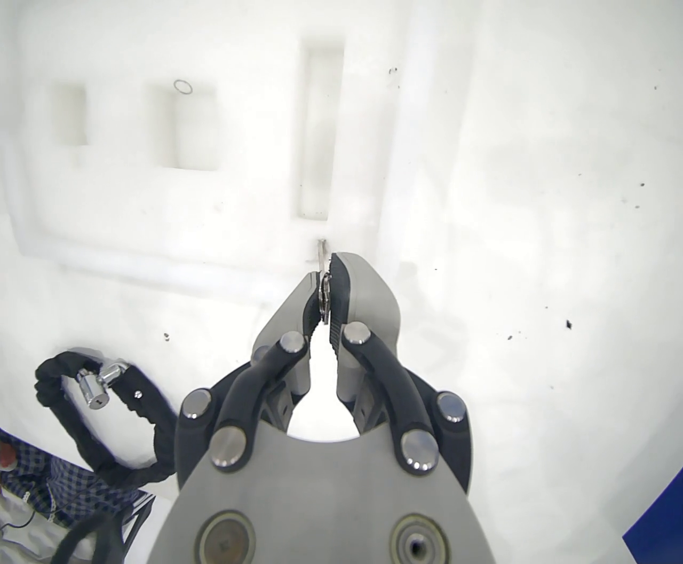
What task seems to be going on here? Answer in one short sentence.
A robot gripper seems to be holding a small metal object near a white surface with recesses.

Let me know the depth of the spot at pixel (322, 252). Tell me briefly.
It's roughly 16.4 centimetres from the lens.

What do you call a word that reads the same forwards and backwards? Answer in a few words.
A palindrome

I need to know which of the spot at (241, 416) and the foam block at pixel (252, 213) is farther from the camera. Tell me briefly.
The foam block at pixel (252, 213) sits farther back.

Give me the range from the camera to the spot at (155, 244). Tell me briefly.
About 17.8 centimetres.

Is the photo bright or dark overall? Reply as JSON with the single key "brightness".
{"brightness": "bright"}

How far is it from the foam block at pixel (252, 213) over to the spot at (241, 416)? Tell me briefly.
The distance is about 12.9 centimetres.

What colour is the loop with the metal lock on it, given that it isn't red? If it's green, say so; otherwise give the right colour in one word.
Black

